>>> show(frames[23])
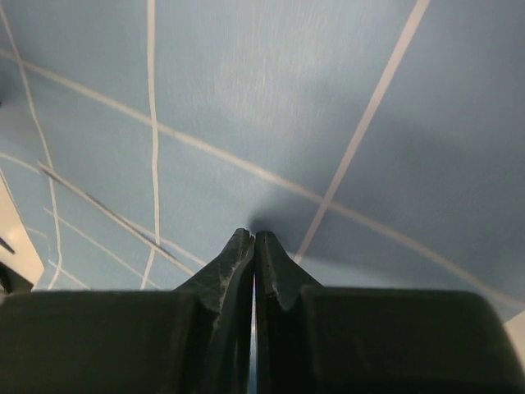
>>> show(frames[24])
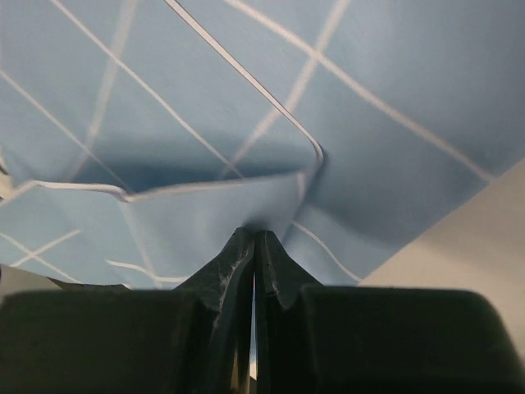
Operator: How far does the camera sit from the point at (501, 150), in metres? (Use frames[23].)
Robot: The depth is 0.095 m.
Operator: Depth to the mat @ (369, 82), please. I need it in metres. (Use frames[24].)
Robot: Close to 0.118 m.
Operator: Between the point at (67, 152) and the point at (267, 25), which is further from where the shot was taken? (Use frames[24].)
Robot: The point at (67, 152) is the farther one.
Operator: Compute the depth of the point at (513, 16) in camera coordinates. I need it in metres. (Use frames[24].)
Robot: The camera is 0.091 m from the point at (513, 16).
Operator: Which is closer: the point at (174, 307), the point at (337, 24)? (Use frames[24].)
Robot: Closer: the point at (174, 307)
